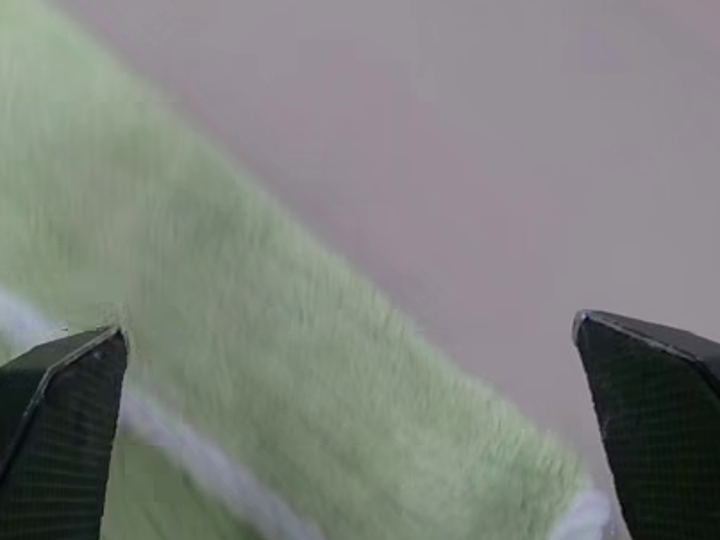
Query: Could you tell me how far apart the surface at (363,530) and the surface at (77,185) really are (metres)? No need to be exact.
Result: Best guess: 0.12 metres.
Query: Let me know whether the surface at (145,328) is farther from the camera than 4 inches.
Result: Yes.
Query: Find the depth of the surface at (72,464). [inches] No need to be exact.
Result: Somewhere near 3 inches.
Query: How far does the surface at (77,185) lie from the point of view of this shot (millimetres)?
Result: The camera is 191 millimetres from the surface at (77,185).
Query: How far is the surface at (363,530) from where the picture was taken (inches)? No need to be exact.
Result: Depth: 6 inches.
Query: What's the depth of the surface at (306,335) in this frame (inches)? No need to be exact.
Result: That's 7 inches.
